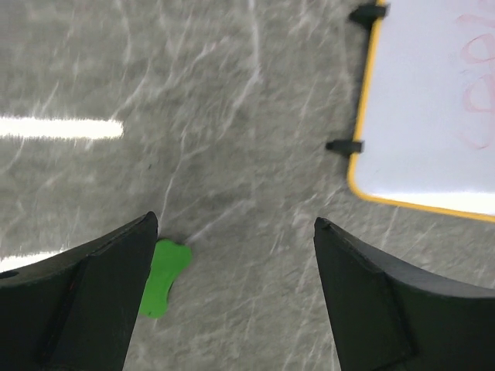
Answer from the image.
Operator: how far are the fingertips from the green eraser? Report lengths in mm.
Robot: around 152mm
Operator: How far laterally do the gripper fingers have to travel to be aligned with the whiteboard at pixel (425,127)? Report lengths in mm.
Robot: right: 180mm
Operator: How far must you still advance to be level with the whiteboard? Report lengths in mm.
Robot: around 155mm
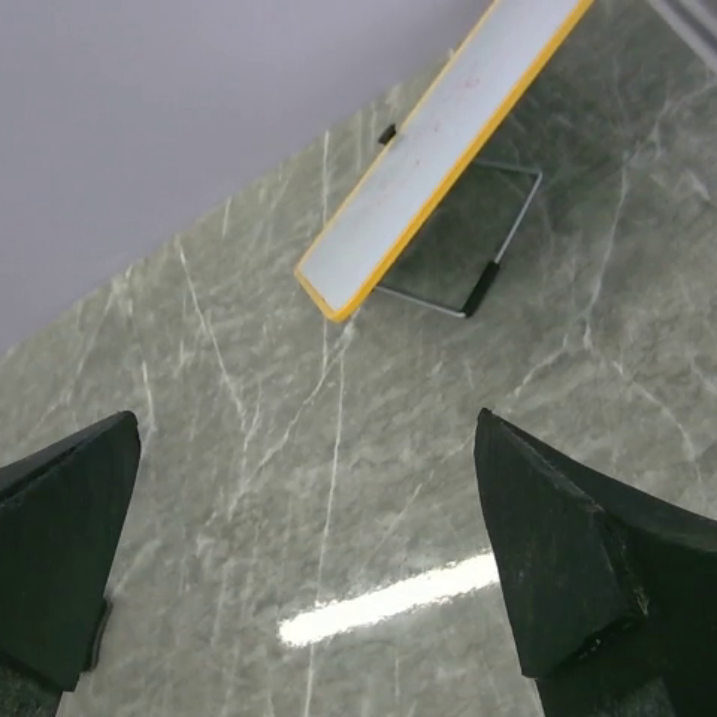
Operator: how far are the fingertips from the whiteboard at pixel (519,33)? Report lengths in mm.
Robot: around 366mm
